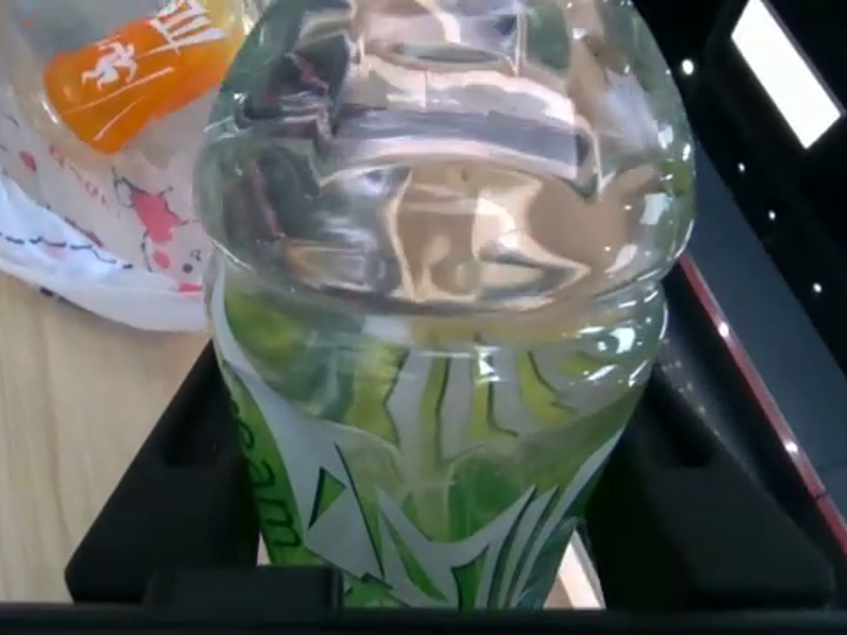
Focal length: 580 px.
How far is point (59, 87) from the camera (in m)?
0.36
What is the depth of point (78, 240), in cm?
29.7
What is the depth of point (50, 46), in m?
0.39
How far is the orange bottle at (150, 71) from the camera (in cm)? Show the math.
Physical span ≈ 13.2 cm
Opposite edges: (57, 117), (241, 28)
Span in pixels = √((241 − 57)² + (117 − 28)²) = 204 px
Distance from the camera = focal length × physical span ÷ span in pixels = 580 × 13.2 ÷ 204 = 37.5 cm
